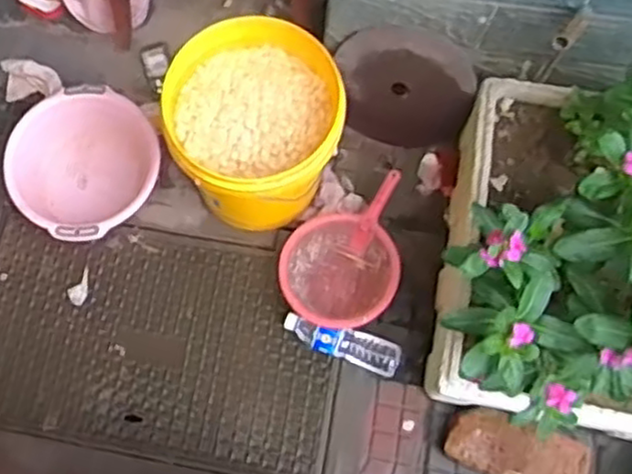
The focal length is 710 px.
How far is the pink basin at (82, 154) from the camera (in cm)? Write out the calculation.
Opposite edges: (2, 163), (160, 163)
Actual size ≈ 33.0 cm
Size in pixels = 160 − 2 = 158 px
Depth = focal length × actual size / size in pixels = 710 × 33.0 / 158 = 148.3 cm
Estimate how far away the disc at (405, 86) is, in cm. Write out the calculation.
Opposite edges: (344, 82), (478, 82)
Actual size ≈ 25.4 cm
Size in pixels = 478 − 344 = 134 px
Depth = focal length × actual size / size in pixels = 710 × 25.4 / 134 = 134.6 cm
